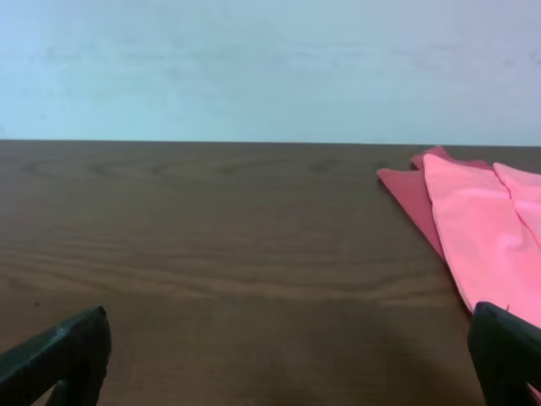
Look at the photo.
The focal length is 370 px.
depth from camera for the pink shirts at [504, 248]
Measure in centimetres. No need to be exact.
Depth: 35 centimetres.

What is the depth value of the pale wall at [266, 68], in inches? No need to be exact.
Roughly 22 inches from the viewpoint.

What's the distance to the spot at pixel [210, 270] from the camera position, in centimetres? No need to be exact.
The depth is 36 centimetres.

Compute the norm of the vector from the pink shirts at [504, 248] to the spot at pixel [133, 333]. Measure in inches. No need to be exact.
Estimated: 14 inches.

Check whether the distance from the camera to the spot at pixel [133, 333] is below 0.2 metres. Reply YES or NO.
NO

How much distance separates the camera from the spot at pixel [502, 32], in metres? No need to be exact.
The depth is 0.49 metres.

